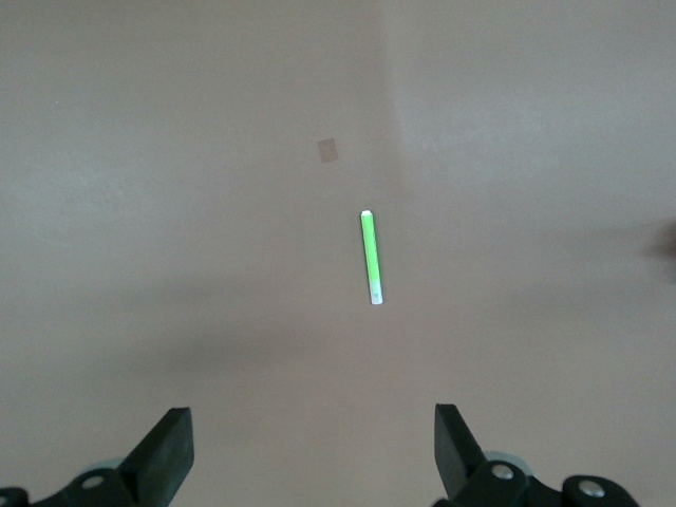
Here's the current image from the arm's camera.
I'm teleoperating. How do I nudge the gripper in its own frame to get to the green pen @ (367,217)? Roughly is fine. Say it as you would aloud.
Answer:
right by five centimetres; up by eight centimetres; forward by forty-one centimetres
